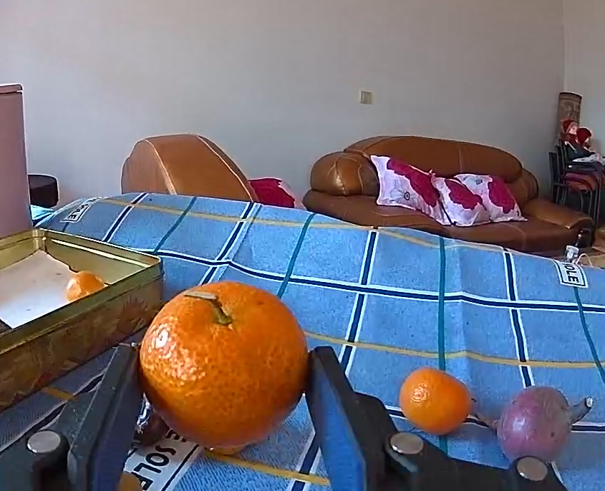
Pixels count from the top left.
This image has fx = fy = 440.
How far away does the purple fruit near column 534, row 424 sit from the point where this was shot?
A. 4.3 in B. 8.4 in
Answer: B
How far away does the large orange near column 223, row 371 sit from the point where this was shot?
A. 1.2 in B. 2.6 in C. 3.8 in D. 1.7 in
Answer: C
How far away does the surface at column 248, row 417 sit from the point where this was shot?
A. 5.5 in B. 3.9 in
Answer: B
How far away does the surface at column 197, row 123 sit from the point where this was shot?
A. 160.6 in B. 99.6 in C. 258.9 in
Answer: B
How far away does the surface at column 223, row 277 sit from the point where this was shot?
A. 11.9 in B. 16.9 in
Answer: B
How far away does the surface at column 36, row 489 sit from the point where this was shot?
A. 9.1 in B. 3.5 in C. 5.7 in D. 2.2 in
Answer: D
